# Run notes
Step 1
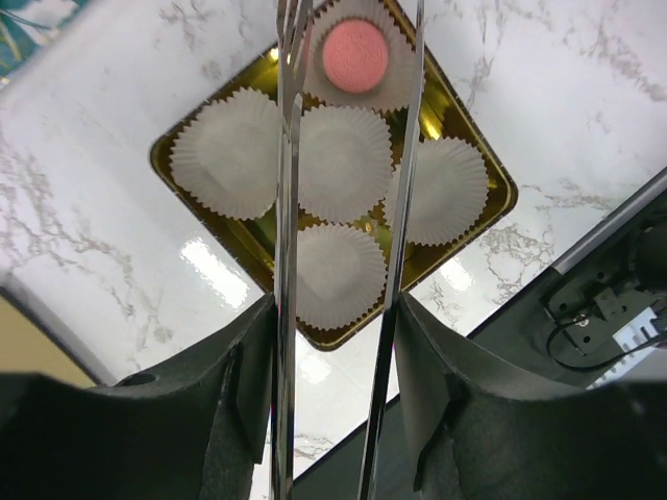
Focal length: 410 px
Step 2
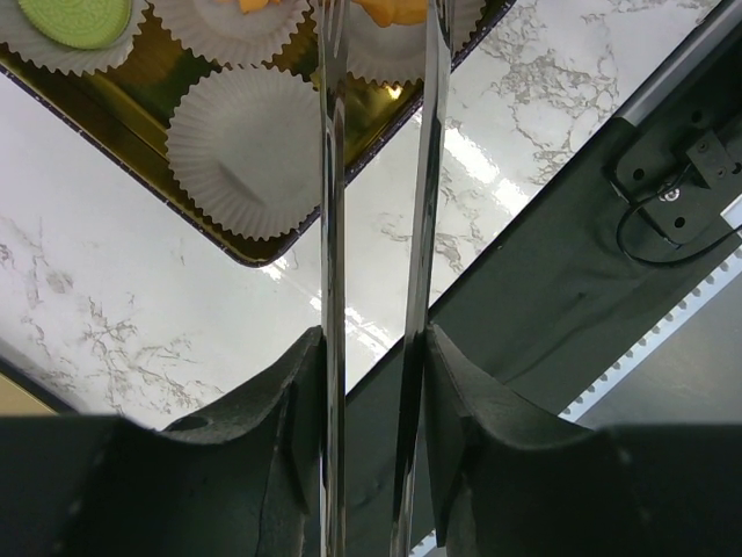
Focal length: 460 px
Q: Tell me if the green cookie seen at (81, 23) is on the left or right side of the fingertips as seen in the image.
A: Left
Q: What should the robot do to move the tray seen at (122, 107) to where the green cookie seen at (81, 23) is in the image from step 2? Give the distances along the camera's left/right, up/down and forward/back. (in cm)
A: 1.1 cm to the left / 3.2 cm up / 1.2 cm back
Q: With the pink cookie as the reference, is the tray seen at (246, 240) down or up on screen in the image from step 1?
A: Down
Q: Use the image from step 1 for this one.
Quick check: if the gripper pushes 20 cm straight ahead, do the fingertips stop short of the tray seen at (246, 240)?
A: No
